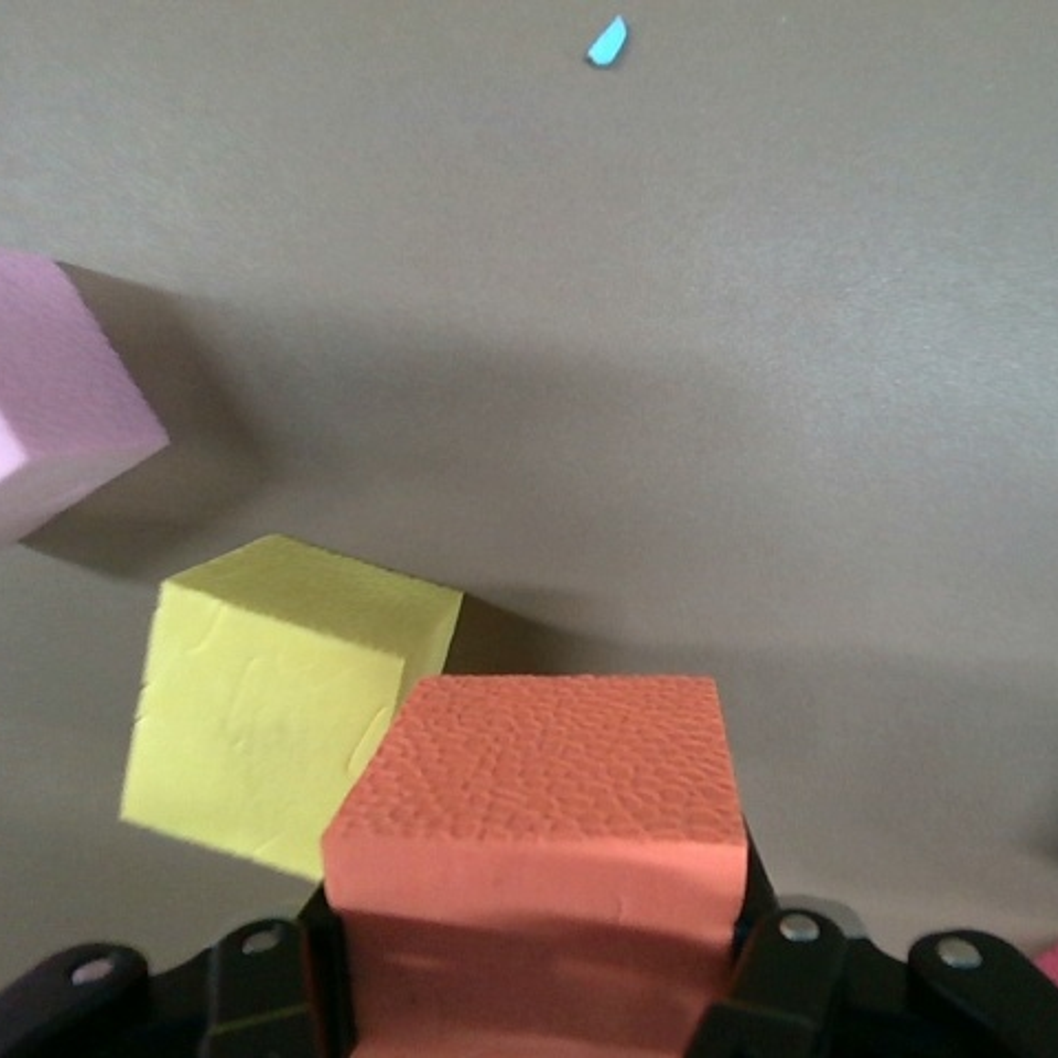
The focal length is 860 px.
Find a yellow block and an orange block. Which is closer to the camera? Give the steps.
Yellow block: pixel (289, 649), depth ~ 19.5 cm
Orange block: pixel (534, 854), depth ~ 11.9 cm
Compare the depths: 11.9 < 19.5
Answer: orange block
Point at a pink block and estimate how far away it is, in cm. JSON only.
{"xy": [25, 413], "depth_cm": 19.8}
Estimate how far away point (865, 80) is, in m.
0.214
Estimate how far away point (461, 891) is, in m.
0.120
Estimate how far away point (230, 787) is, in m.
0.203
